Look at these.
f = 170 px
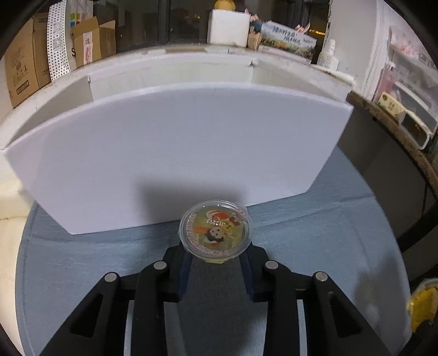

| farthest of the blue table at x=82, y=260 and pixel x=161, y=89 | blue table at x=82, y=260 |
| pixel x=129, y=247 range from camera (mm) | 131 |
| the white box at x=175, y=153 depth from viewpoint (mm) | 94 |
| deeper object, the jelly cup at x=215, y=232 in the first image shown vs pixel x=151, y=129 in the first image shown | jelly cup at x=215, y=232 in the first image shown |
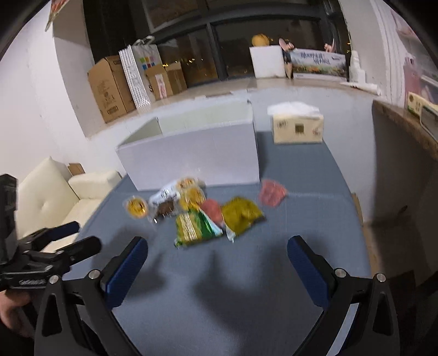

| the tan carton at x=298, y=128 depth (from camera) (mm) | 353 |
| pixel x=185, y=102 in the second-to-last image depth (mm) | 71 |
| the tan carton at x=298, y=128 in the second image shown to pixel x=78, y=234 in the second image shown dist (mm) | 600 |
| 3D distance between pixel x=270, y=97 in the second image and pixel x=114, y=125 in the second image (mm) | 670 |
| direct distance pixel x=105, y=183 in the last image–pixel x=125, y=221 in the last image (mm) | 651 |
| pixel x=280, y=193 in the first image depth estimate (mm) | 167 |
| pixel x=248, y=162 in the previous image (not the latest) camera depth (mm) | 116 |
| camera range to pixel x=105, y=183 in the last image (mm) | 789 |
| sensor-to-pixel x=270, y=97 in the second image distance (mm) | 452 |
